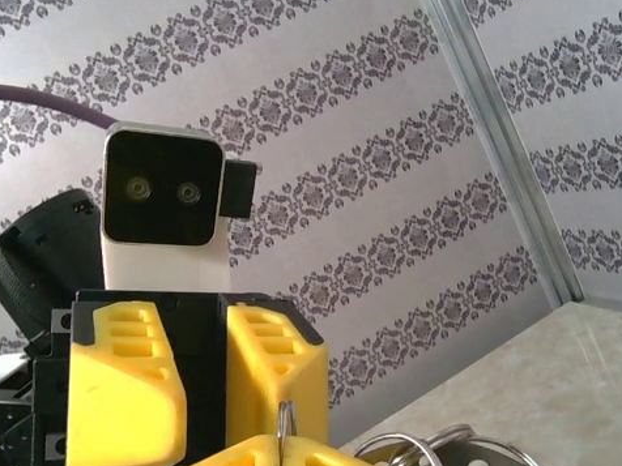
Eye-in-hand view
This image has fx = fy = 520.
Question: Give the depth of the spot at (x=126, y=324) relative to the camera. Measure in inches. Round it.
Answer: 6

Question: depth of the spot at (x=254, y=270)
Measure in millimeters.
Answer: 746

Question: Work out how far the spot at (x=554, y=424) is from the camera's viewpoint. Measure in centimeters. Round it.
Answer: 58

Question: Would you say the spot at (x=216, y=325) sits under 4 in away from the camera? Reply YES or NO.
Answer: NO.

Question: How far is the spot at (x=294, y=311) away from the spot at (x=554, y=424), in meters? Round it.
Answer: 0.52

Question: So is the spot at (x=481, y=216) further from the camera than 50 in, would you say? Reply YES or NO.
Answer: NO.

